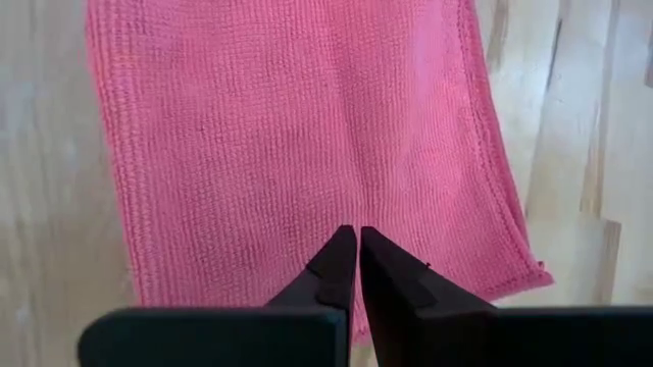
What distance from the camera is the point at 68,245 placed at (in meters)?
0.097

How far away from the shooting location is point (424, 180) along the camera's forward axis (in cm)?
14.5

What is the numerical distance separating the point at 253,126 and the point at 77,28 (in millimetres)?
58

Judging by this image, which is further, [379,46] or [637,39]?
[637,39]

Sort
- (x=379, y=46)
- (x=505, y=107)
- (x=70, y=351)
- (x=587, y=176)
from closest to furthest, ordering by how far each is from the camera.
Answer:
(x=70, y=351)
(x=379, y=46)
(x=505, y=107)
(x=587, y=176)

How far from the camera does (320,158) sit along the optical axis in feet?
0.418

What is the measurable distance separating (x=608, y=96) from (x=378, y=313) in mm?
218

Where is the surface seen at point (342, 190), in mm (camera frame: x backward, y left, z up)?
(-129, -5, -1)

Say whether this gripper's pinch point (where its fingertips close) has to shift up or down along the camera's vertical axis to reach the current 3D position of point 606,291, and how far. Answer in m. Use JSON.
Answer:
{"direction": "down", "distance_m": 0.046}

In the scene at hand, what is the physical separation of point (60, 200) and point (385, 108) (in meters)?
0.114

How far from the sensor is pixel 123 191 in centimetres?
10.0

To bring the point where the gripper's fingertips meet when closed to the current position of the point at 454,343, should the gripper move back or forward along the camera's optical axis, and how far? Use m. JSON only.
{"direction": "back", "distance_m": 0.066}

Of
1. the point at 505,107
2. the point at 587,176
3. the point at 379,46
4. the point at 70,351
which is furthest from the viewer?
the point at 587,176

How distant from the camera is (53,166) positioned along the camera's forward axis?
9.5cm

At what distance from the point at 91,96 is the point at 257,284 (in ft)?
0.262

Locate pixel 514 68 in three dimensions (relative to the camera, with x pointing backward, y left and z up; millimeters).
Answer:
(-169, -96, 61)

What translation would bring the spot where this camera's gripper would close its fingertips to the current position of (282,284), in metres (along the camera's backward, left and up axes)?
(-0.011, 0.027, -0.017)

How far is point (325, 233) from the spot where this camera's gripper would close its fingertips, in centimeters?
2.1

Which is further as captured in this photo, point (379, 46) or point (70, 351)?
point (379, 46)

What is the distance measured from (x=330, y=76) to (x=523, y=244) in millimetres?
119

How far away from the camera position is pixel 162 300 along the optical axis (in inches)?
4.13

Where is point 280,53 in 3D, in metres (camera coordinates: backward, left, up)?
(-0.121, 0.018, 0.049)

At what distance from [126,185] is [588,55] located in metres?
0.246

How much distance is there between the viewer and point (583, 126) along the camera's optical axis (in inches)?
7.53

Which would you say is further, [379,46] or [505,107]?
[505,107]

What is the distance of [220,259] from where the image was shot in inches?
4.47

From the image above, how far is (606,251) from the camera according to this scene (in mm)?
203
